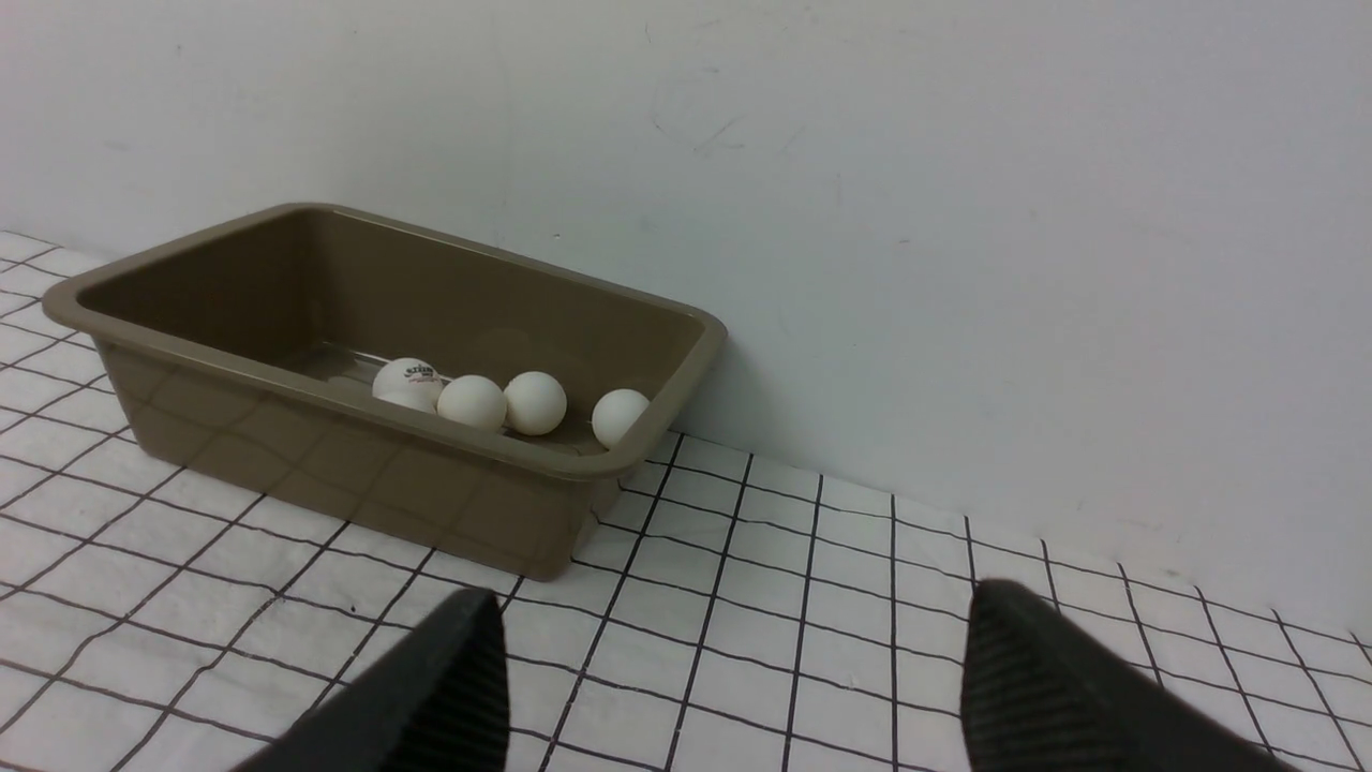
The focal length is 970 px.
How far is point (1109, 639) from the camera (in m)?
0.55
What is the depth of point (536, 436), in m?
0.61
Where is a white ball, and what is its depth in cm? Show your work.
Position in the image: (474, 398)
Opposite edges: (443, 390), (505, 410)
Size in pixels = sqrt((505 - 443)**2 + (410 - 390)**2) = 65 px
Real size ~ 3.8 cm
Distance = focal length * real size / size in pixels = 970 * 3.8 / 65 = 56.7 cm
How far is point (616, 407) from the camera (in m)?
0.60
